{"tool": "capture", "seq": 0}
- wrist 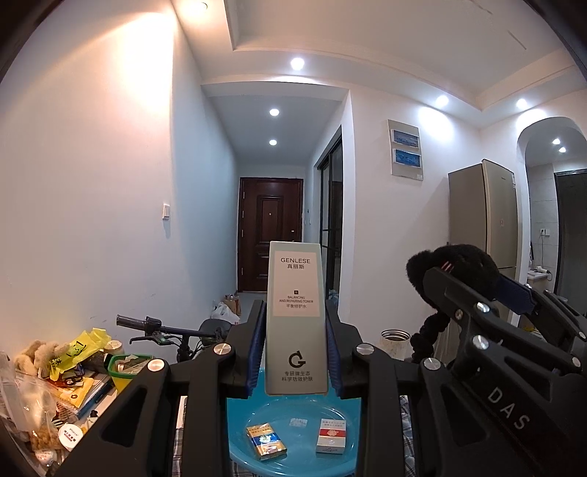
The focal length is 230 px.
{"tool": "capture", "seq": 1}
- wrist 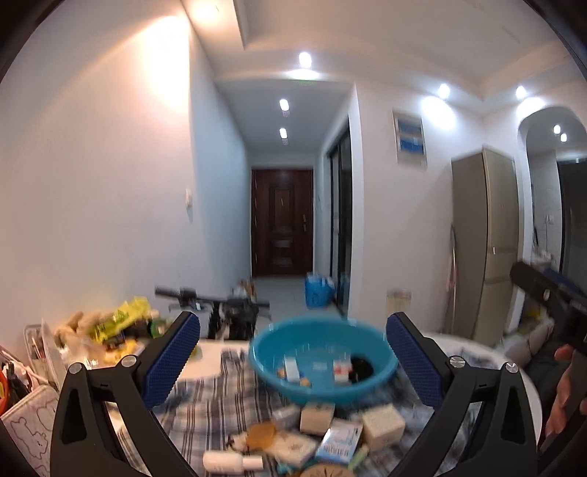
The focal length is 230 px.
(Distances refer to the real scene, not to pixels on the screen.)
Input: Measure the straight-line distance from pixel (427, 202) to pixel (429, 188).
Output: 0.13 m.
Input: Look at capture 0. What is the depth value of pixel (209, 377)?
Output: 0.06 m.
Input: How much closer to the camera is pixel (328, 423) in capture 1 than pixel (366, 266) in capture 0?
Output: 1.32 m.
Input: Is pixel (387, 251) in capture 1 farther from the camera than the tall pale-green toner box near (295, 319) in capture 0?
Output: Yes.
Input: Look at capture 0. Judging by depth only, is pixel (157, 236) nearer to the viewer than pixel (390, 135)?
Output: Yes.
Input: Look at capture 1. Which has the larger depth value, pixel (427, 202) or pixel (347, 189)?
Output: Pixel (347, 189).
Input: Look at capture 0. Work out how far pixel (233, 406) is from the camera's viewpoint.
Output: 0.36 m.
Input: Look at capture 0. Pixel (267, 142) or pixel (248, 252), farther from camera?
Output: Pixel (248, 252).
